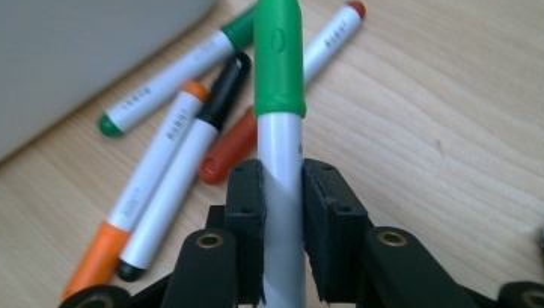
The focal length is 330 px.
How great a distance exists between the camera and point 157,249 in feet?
0.53

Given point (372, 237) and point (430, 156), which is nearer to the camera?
point (372, 237)

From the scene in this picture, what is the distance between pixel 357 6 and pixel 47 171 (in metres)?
0.20

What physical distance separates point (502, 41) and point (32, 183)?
28.1cm

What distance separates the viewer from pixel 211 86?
179 millimetres

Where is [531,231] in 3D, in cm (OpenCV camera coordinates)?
(12.6, 3.8, 16.5)

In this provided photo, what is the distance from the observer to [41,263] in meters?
0.17

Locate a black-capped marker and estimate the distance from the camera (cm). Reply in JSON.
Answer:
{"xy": [190, 159], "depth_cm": 16.8}

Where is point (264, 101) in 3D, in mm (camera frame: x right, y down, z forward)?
(-2, -14, 92)

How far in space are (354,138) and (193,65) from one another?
9.8 cm

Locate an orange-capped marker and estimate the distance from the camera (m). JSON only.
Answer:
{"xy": [140, 198], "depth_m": 0.162}

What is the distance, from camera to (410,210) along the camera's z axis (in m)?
0.17

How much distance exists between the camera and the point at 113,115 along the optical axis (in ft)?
0.58

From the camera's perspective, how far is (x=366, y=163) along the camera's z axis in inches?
6.99

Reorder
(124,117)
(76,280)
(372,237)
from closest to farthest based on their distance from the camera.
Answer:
1. (372,237)
2. (76,280)
3. (124,117)

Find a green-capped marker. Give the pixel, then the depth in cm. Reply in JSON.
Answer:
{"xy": [279, 73], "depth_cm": 9.1}

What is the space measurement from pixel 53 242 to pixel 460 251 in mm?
212

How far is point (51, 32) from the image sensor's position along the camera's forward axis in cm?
13.6

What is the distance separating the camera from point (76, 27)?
143 millimetres
